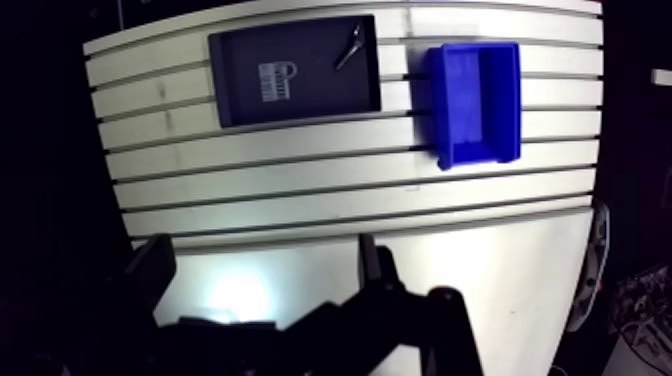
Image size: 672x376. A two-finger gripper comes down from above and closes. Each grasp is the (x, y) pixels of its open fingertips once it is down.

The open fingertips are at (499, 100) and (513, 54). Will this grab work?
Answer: No

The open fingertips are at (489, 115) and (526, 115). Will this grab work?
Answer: Yes

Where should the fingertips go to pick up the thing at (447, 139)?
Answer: [[486, 86], [526, 68]]

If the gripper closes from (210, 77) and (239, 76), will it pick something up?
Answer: Yes

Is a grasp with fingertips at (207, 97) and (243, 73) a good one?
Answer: Yes

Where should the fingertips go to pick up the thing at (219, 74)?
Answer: [[209, 77], [240, 77]]

